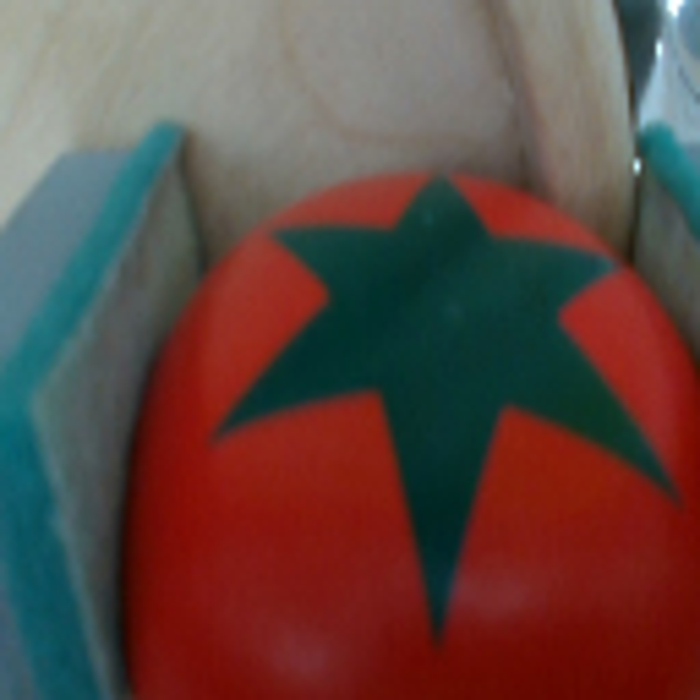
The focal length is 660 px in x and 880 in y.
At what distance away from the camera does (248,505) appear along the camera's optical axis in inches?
2.06

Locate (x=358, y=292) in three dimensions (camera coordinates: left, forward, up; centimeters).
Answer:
(-0.1, 5.9, 0.4)

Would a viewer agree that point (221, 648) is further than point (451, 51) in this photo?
No

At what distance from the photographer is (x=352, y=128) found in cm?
8.9

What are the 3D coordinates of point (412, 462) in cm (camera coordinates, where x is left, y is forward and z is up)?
(-0.5, 5.2, -0.6)

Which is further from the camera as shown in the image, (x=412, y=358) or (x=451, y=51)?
(x=451, y=51)

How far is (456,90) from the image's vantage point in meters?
0.087

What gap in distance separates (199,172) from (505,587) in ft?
0.164

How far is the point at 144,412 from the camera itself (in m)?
0.064

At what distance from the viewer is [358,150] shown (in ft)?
0.293

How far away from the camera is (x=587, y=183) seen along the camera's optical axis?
0.074 metres

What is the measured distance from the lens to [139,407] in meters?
0.065

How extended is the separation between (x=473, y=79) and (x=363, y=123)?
0.015 m

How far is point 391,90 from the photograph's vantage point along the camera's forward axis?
8.8 centimetres

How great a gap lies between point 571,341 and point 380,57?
0.141 feet

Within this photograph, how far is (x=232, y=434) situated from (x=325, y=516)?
0.39 inches

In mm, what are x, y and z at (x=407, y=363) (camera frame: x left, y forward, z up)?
(-5, 55, 0)

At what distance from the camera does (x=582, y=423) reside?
5.4cm

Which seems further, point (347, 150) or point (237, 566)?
point (347, 150)
